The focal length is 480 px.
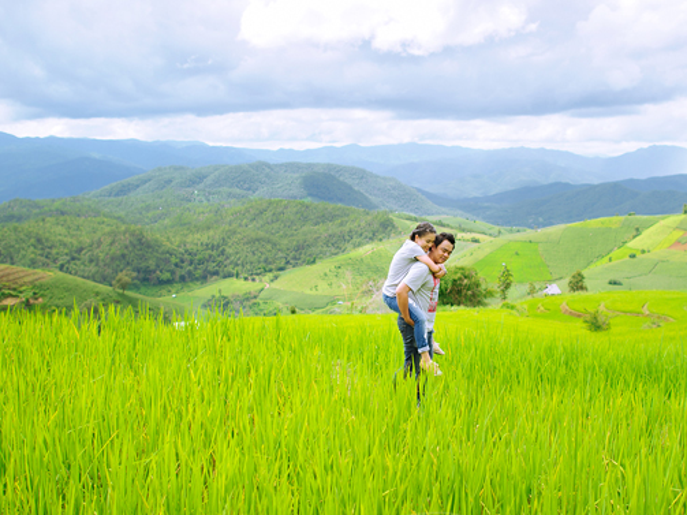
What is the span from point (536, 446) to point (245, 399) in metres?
2.20

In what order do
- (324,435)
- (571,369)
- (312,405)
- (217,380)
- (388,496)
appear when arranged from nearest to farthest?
(388,496) < (324,435) < (312,405) < (217,380) < (571,369)

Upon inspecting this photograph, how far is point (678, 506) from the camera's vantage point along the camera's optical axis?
2338 mm

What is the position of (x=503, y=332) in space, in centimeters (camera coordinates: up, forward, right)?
(-133, 797, 281)

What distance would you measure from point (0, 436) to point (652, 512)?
3965mm

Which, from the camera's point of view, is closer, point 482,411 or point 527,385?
point 482,411

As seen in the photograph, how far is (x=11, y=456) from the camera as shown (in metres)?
3.17

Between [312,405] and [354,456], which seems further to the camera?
[312,405]

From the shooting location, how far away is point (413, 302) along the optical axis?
202 inches

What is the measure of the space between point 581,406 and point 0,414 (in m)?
4.49

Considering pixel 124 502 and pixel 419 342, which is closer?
pixel 124 502

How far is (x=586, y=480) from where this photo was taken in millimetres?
2642

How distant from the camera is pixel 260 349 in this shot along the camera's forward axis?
18.7ft

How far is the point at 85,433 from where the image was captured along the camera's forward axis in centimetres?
352

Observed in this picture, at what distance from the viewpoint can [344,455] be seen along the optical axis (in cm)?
306

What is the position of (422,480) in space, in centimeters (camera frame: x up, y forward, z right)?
(-127, 269, 47)

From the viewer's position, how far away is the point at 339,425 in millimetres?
3438

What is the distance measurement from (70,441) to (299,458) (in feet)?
5.02

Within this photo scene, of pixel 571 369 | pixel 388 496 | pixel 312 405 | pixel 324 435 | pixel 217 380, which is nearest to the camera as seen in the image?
pixel 388 496

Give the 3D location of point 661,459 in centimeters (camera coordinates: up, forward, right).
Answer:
(-125, 264, 194)

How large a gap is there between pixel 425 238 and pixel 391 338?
7.81ft

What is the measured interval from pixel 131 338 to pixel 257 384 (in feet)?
7.99

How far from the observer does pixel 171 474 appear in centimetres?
285
